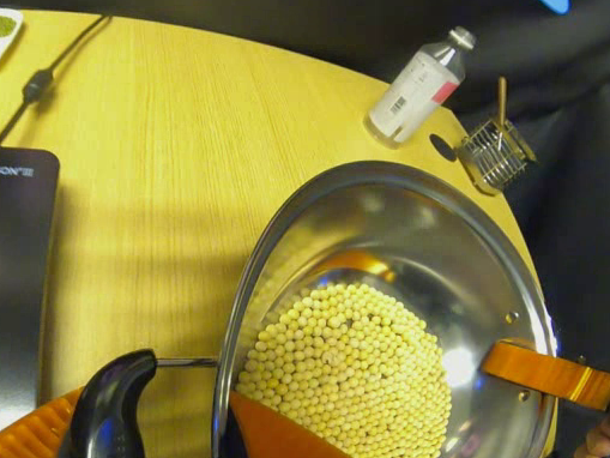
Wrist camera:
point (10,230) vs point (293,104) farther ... point (293,104)
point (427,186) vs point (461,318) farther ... point (461,318)
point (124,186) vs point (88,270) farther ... point (124,186)
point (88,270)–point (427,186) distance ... 20.6 cm
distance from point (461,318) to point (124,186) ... 26.5 cm
